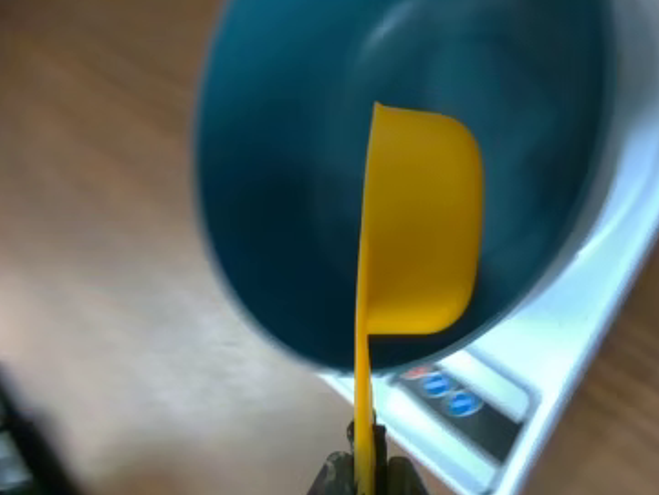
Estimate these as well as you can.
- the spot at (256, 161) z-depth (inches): 10.3
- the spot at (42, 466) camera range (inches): 20.7
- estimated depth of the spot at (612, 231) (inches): 8.1
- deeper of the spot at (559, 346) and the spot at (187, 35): spot at (187, 35)
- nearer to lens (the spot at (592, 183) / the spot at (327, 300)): spot at (592, 183)
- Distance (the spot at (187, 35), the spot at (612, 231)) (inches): 13.5
